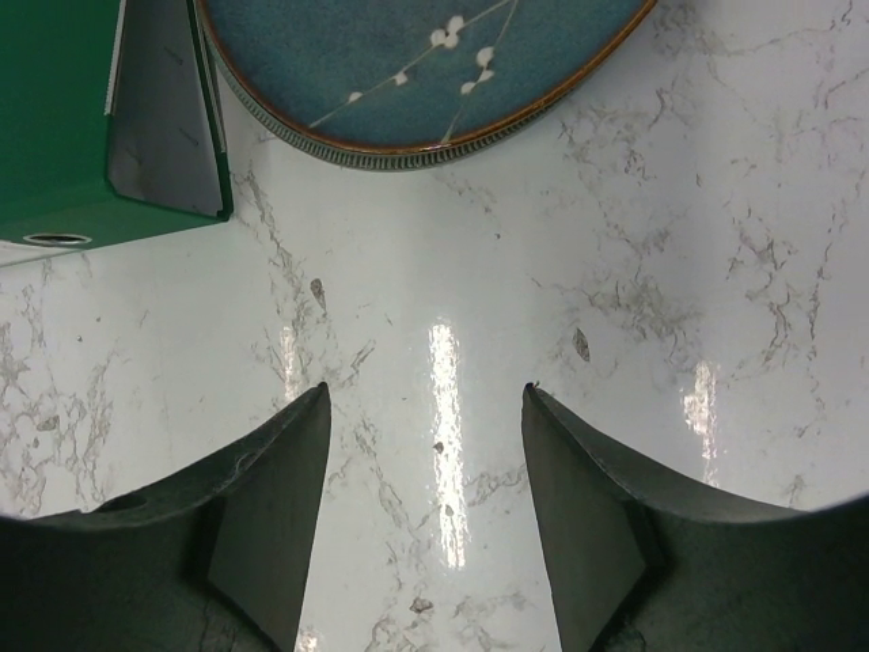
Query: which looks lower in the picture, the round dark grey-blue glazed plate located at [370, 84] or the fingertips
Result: the fingertips
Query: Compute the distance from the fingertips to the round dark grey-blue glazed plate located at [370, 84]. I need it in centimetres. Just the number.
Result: 13.7
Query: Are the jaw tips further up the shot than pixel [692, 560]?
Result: yes
